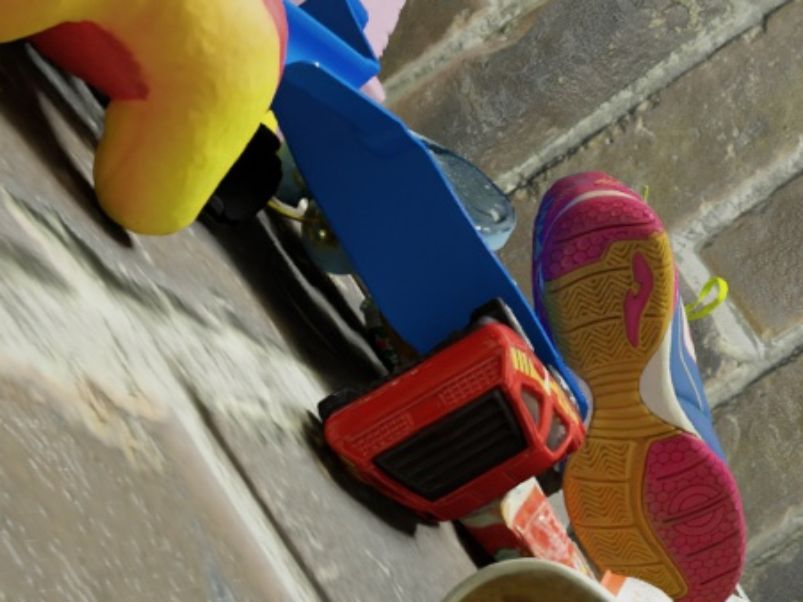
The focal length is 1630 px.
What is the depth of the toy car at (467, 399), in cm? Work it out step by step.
Opposite edges: (362, 484), (553, 371)
True size: about 8.9 cm
Size in pixels = sqrt((553 - 362)^2 + (484 - 371)^2) = 222 px
Depth = focal length * true size / size in pixels = 1630 * 8.9 / 222 = 65.3 cm
